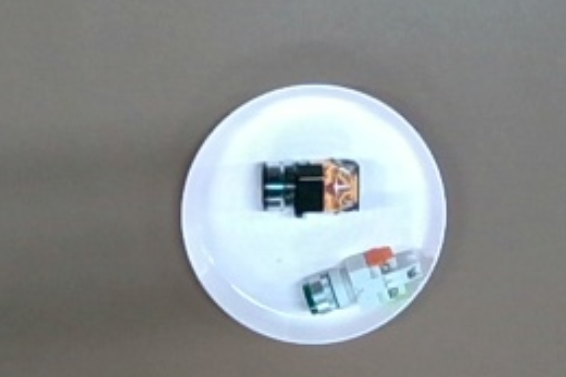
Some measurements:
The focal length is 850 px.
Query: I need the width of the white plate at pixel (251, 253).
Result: Roughly 18.6 cm.
